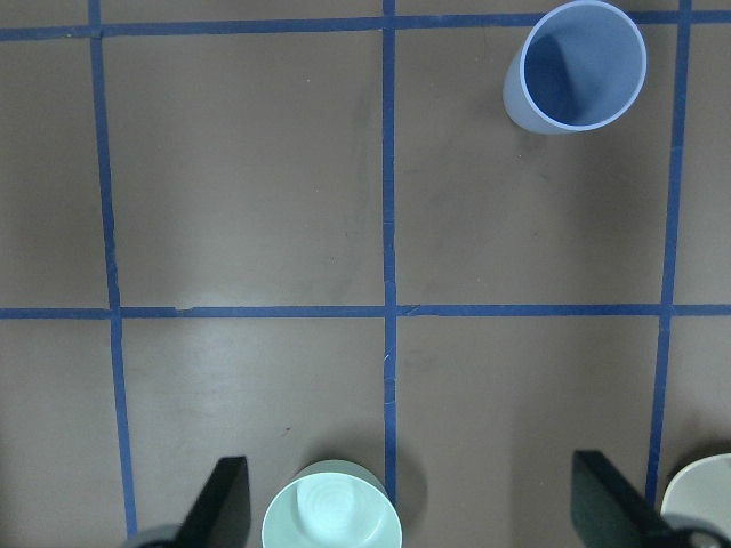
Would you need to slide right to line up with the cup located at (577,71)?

Yes

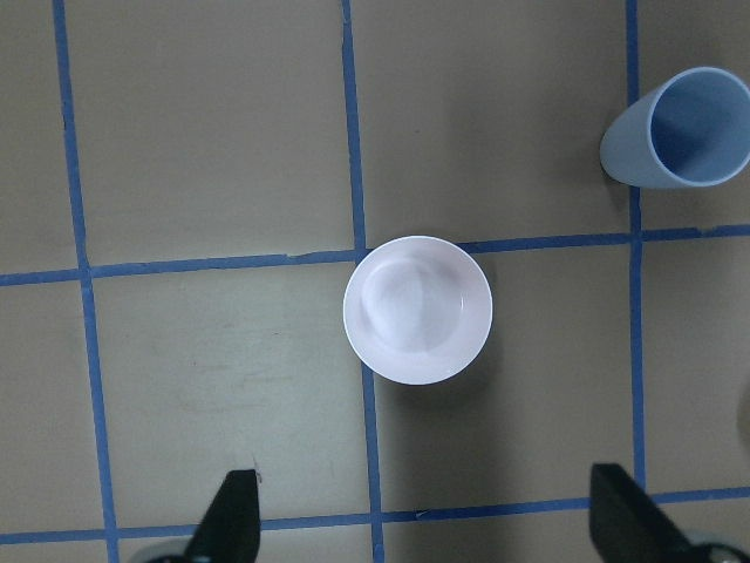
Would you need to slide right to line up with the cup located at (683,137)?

Yes

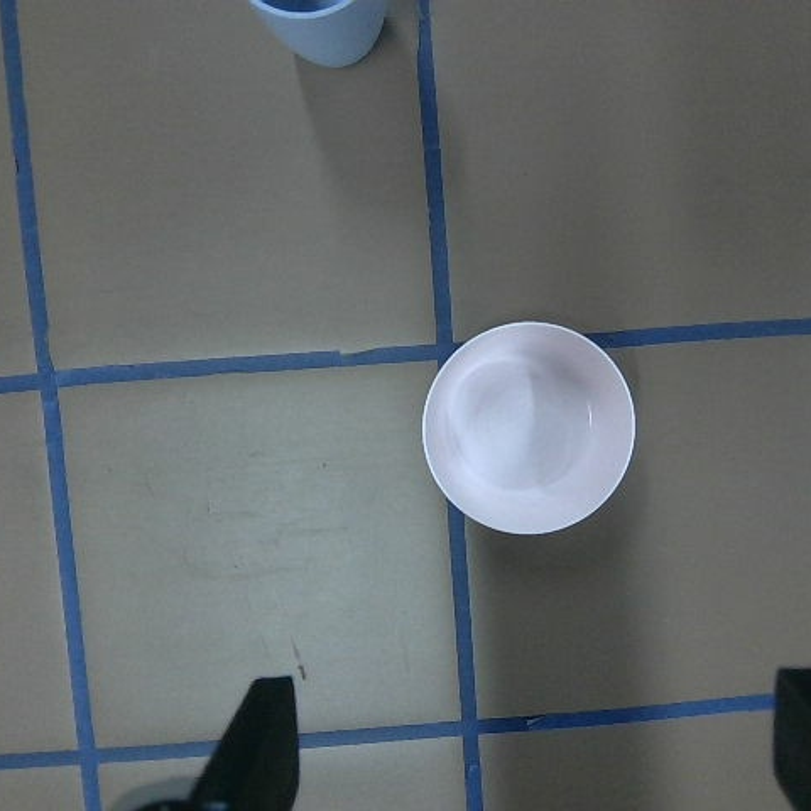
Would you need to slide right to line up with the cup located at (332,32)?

No

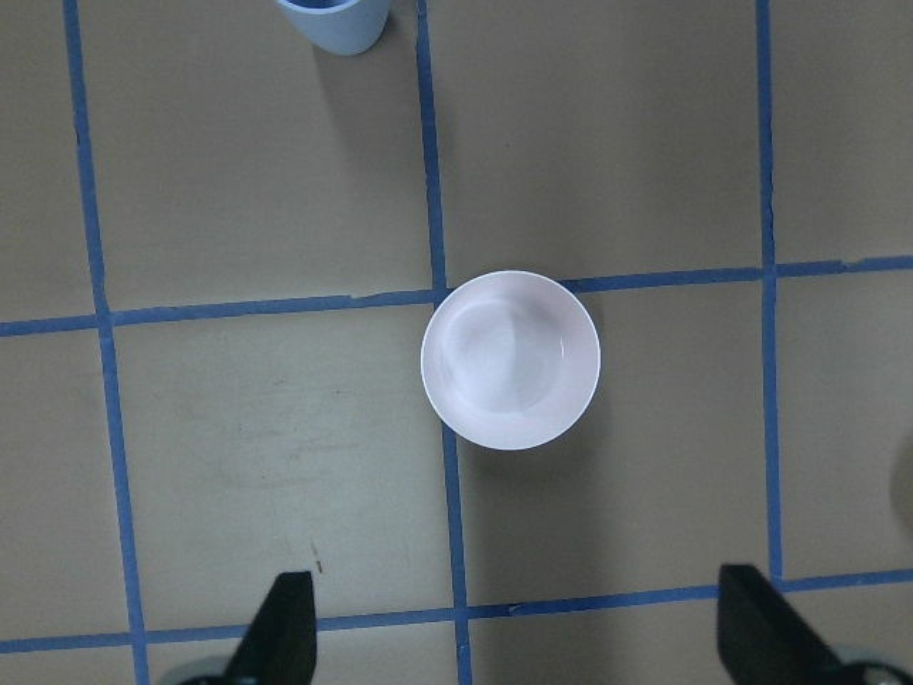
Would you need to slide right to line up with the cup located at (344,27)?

No

